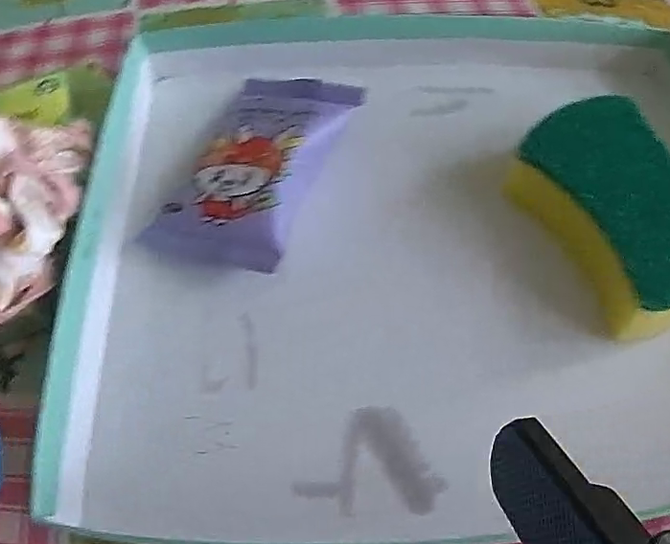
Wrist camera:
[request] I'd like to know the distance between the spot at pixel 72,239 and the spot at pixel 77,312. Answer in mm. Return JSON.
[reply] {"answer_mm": 31}
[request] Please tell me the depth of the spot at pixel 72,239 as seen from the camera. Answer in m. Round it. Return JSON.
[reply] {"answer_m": 0.21}
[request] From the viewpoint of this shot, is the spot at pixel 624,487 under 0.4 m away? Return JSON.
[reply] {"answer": true}
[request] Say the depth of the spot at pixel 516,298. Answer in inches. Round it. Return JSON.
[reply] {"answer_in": 9}
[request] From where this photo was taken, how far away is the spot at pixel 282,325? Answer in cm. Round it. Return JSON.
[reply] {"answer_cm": 21}
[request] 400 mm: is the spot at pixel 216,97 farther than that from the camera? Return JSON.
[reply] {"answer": false}
